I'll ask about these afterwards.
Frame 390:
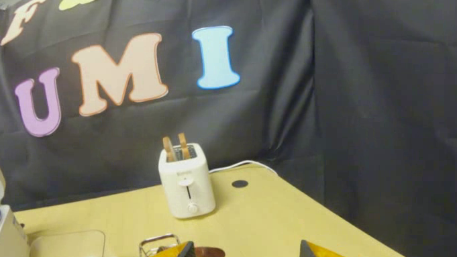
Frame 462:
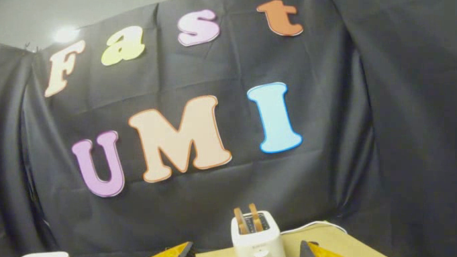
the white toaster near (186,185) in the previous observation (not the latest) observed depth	0.510 metres.
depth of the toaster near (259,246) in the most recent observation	0.450 metres.
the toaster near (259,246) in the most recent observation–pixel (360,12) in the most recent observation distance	1.199 metres.
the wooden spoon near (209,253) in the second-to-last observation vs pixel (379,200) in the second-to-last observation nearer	The wooden spoon near (209,253) in the second-to-last observation.
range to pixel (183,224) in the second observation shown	0.840 metres.
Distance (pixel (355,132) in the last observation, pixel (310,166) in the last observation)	0.279 metres.
